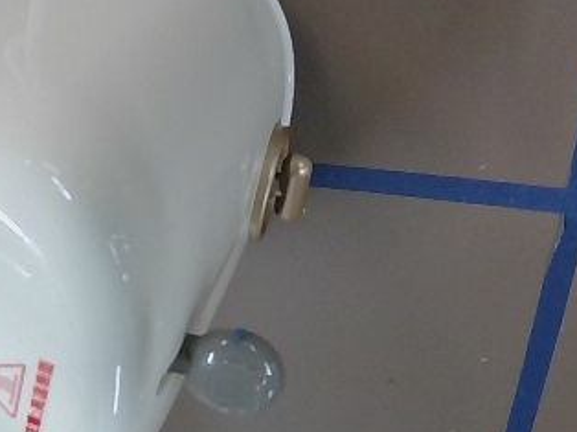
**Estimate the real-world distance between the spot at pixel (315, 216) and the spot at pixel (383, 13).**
Close to 8.1 centimetres.

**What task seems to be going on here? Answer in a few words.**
No clear task is visible

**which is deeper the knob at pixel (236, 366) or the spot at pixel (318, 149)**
The spot at pixel (318, 149).

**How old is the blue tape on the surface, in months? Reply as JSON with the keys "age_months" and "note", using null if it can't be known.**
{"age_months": null, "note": "The photo can't show how old the tape is."}

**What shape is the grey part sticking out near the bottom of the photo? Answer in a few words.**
Round, like a ball

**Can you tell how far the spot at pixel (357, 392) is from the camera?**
Approximately 37.2 centimetres.

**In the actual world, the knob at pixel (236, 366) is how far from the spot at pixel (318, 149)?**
Around 13.8 centimetres.

